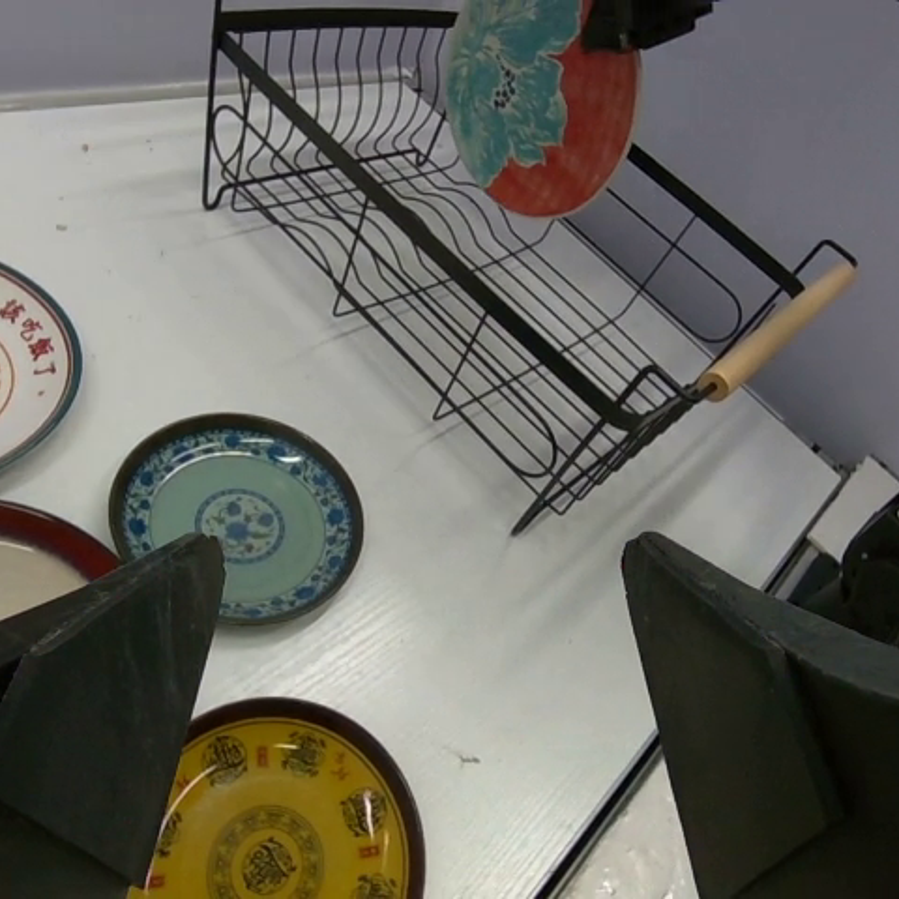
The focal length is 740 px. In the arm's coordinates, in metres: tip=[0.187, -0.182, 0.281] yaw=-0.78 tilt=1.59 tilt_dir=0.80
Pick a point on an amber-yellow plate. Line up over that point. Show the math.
Amber-yellow plate: at (270, 806)
Going straight down, the gripper lands at: (230, 843)
Error right in the image ≈ 0.016 m
Error up in the image ≈ 0.019 m
Image right, in the arm's axes = (cos(yaw), sin(yaw)) = (cos(-0.78), sin(-0.78)) = (0.711, -0.703)
Image up, in the arm's axes = (-sin(yaw), cos(yaw)) = (0.703, 0.711)
Move = error right × image right + error up × image up = 0.016 × (0.711, -0.703) + 0.019 × (0.703, 0.711) = (0.025, 0.002) m
New position = tip + move = (0.187, -0.182) + (0.025, 0.002) = (0.212, -0.180) m
Distance to move = √(0.025² + 0.002²) = 0.025 m
Lined up to begin with (within 0.02 m)? 0.025 ≥ 0.02, so no
